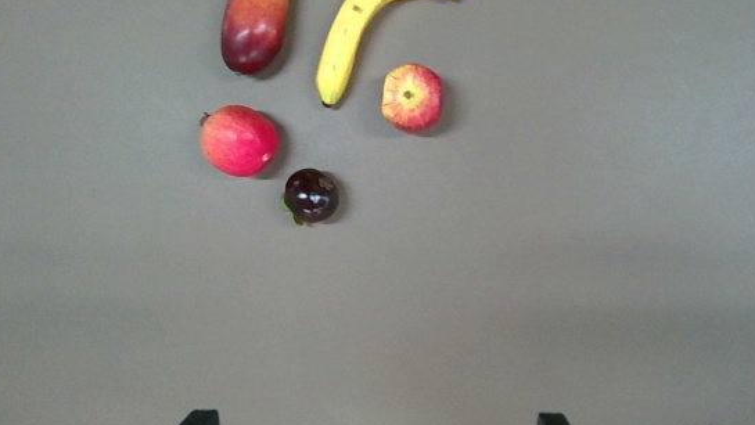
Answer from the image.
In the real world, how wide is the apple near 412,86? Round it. 6 centimeters
